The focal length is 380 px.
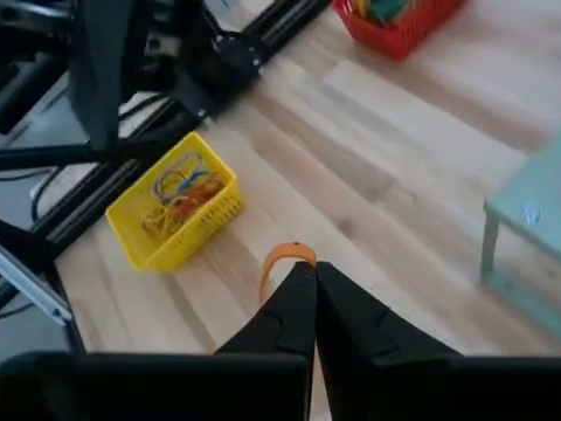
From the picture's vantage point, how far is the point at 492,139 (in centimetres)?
38.3

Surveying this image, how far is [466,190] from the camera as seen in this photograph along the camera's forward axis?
37.1 centimetres

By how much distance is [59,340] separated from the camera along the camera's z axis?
48.3 cm

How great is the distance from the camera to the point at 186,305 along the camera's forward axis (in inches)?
17.03

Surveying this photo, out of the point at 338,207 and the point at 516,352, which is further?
the point at 338,207

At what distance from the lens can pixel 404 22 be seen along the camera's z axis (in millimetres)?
428

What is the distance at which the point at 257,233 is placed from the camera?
44.1cm

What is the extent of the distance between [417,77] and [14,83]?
0.738 metres

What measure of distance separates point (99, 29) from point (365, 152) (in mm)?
329

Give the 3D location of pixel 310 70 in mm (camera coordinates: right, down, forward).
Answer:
(41, -193, 526)

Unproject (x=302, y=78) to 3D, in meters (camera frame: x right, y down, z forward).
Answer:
(0.030, -0.182, 0.525)

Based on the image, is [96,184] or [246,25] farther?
[246,25]

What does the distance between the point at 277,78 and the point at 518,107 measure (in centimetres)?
30.5

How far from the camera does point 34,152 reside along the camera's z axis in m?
0.452

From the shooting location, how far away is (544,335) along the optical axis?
297mm

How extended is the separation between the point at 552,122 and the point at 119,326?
51.9 centimetres

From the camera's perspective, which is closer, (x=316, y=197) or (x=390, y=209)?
(x=390, y=209)
